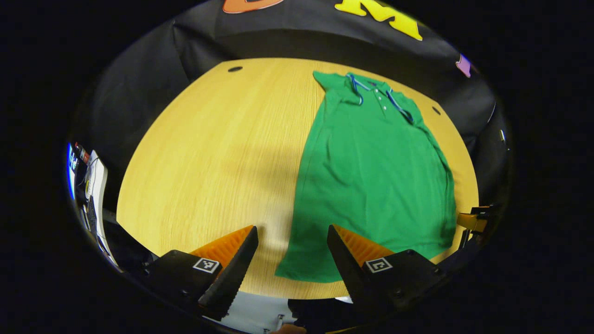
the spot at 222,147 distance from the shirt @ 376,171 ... 23.9cm
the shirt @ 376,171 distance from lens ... 19.9cm
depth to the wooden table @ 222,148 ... 21.0cm
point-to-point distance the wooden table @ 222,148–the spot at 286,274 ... 21.8cm
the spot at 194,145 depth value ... 20.8cm
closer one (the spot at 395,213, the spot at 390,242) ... the spot at 390,242
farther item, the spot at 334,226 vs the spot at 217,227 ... the spot at 217,227
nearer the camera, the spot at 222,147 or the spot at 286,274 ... the spot at 286,274
